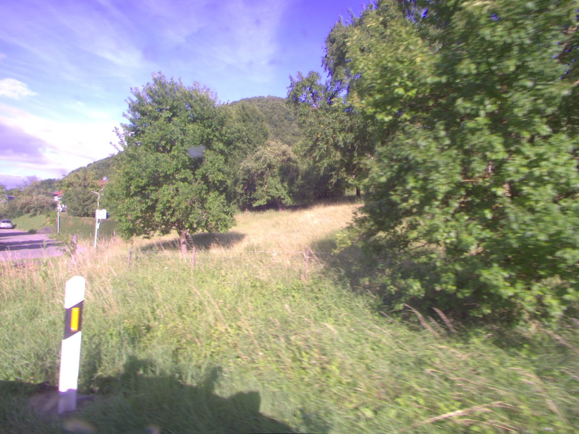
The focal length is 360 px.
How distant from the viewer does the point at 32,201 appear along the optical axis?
62.3m

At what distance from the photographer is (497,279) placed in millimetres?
3477

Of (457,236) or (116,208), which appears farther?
(116,208)

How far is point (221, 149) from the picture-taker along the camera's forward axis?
15.1m

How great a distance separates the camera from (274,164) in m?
36.4

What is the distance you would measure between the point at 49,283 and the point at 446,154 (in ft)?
23.4

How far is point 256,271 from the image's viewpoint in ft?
27.5

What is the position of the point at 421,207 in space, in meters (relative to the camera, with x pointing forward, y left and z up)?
(6.31, -2.33, 0.15)

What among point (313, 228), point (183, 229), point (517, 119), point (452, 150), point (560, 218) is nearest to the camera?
point (560, 218)

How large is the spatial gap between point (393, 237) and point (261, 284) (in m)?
3.03

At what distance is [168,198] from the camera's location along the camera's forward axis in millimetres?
13527

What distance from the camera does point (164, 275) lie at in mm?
7788

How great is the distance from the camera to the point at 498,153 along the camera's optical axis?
142 inches

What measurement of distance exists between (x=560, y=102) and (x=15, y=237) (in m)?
52.4

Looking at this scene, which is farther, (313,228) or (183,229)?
(313,228)

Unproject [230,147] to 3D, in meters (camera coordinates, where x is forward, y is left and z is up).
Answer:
(15.13, 2.52, 2.85)

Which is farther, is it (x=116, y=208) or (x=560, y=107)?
(x=116, y=208)

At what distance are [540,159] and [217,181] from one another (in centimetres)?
1235

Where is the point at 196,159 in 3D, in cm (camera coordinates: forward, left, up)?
(1463, 385, 227)

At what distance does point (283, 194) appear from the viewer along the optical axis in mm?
35944

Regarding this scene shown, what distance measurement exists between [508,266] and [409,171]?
5.08 feet

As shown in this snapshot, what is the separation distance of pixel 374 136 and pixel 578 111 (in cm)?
275

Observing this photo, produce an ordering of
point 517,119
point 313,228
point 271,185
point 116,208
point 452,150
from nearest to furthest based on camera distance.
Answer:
point 517,119, point 452,150, point 116,208, point 313,228, point 271,185
